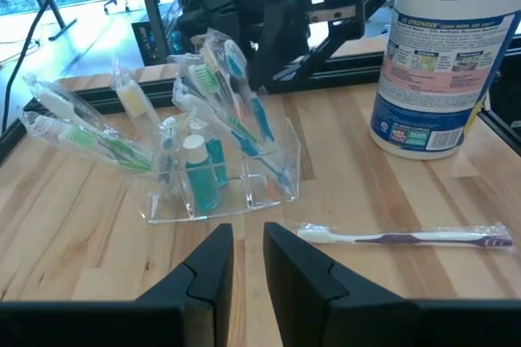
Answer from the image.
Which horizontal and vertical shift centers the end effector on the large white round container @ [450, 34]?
19.3 cm right and 8.1 cm up

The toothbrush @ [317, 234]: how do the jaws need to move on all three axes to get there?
8.6 cm right, 10.7 cm down and 18.0 cm forward

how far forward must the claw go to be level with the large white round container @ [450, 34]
about 20.7 cm

